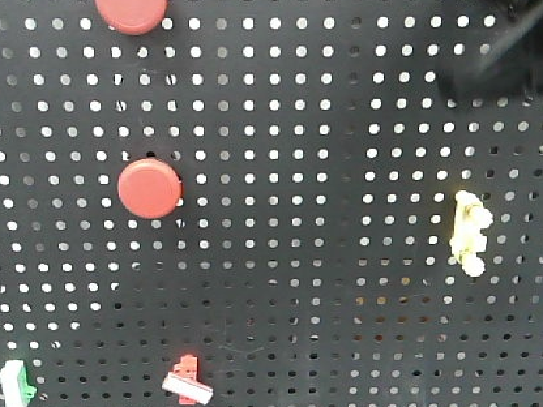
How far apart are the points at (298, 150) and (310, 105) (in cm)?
3.0
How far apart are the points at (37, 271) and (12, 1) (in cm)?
17.2
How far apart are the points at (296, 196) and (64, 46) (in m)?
0.170
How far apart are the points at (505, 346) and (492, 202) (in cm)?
11.6
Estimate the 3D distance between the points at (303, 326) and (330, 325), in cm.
2.0
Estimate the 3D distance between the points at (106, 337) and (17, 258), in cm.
8.3
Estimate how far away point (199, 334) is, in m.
0.473
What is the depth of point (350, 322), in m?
0.470
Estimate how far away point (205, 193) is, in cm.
42.4
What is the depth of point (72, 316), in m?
0.459
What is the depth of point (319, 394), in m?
0.498
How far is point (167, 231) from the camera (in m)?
0.435
